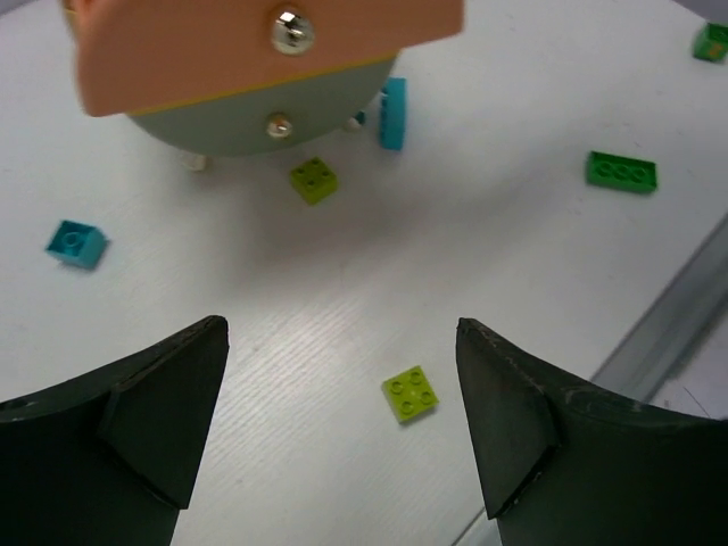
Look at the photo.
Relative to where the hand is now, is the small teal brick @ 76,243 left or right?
Left.
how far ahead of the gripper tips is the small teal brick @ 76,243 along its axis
0.170 metres.
